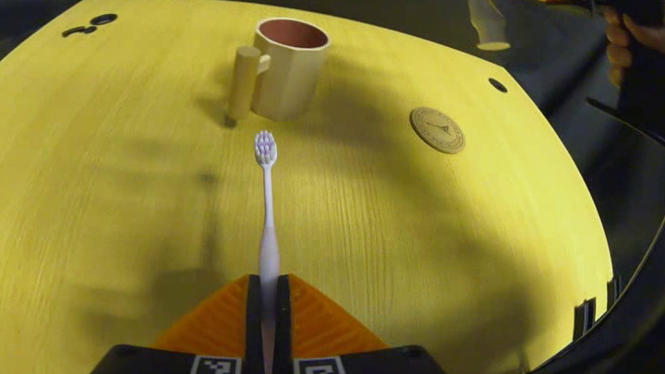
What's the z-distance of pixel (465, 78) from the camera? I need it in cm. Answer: 54.2 cm
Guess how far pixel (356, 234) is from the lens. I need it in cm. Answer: 25.0 cm
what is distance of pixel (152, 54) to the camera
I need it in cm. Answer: 30.2 cm
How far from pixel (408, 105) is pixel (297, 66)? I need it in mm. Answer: 206 mm
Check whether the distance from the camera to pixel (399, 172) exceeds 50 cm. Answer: No
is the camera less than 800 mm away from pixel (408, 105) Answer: Yes
